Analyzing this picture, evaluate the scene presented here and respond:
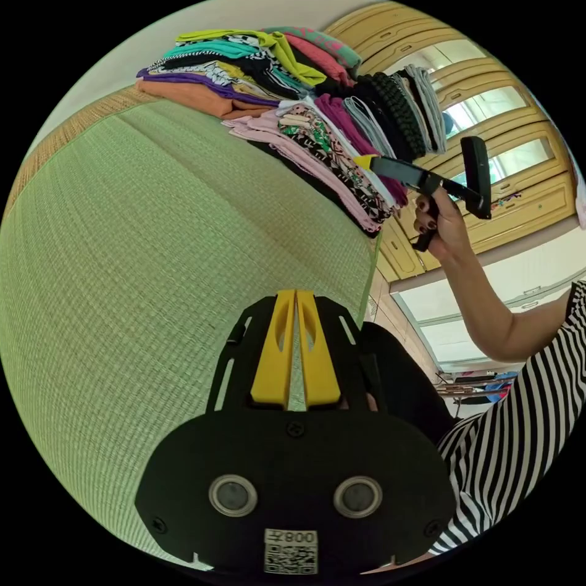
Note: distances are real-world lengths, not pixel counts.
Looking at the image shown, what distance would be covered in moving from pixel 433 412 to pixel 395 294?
5.477 feet

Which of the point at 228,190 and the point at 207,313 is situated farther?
the point at 228,190

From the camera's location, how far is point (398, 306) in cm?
185.6

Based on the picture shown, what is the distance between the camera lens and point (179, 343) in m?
0.17

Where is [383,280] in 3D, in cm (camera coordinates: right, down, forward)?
(97.3, -14.4, 171.9)

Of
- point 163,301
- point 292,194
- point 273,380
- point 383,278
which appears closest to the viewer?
point 273,380

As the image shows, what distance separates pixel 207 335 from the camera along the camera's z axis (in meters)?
0.19

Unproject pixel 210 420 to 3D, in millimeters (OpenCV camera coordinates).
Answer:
(-29, 44, 47)

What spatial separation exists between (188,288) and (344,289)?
11.02 inches

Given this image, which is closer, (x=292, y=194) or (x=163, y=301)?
(x=163, y=301)

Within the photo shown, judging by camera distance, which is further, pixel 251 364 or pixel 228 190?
pixel 228 190

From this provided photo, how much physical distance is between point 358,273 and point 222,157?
38.8 cm

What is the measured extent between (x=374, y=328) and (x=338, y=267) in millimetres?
154

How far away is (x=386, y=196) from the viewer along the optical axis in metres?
0.34

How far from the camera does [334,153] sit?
12.84 inches

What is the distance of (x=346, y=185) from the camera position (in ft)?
1.23

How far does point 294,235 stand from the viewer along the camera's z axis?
31.3 cm

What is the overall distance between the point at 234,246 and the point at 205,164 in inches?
7.26

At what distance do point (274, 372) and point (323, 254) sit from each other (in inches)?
11.76

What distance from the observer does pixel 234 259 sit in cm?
24.1

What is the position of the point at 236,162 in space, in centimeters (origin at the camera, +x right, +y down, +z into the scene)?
(-11.5, -26.3, 28.5)

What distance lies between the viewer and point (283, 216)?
31.1cm

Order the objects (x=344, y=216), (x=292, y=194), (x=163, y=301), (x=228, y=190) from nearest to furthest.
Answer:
(x=163, y=301) → (x=228, y=190) → (x=292, y=194) → (x=344, y=216)
